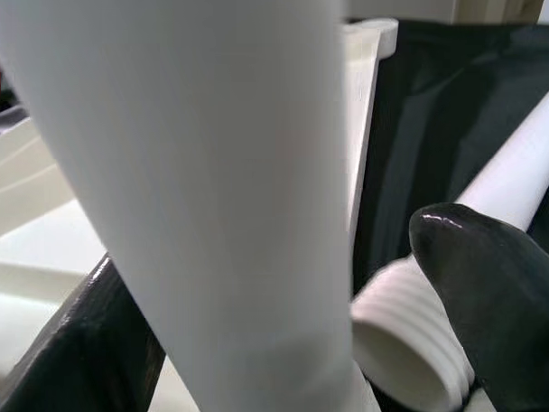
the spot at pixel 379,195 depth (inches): 9
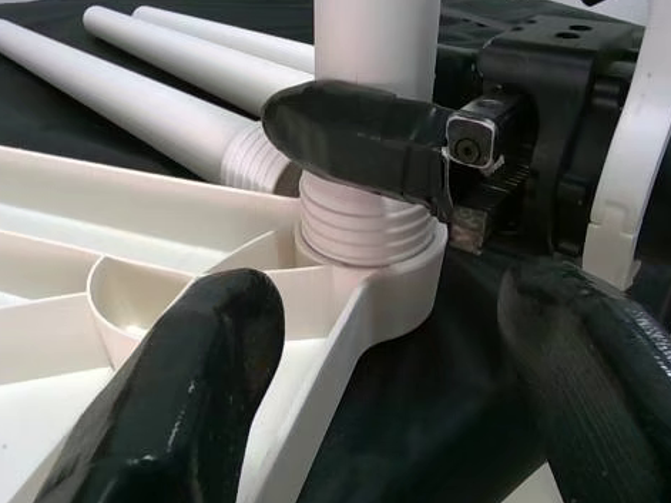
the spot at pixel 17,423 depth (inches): 7
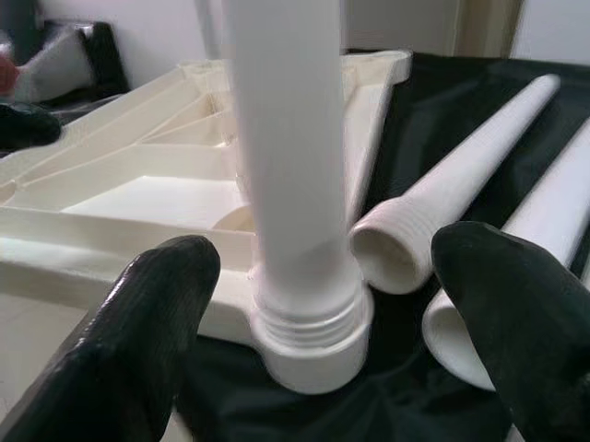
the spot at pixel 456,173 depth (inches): 9
